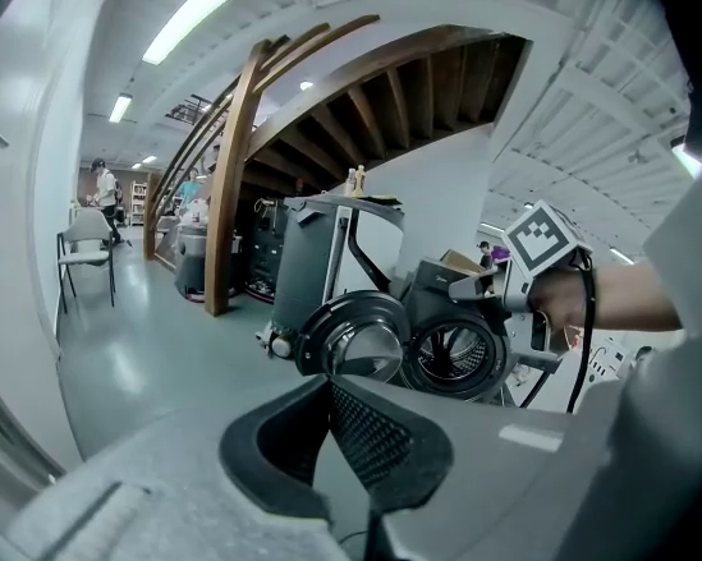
Input: Between point (446, 159) and point (303, 208), what's the distance? (in cm)
Output: ~187.4 centimetres
Input: Depth check: which is nearer the camera, point (285, 109) or point (417, 358)?
Output: Point (417, 358) is nearer.
Input: Point (417, 358) is how far from point (416, 311)? (in cm)
Output: I get 22.9 centimetres.
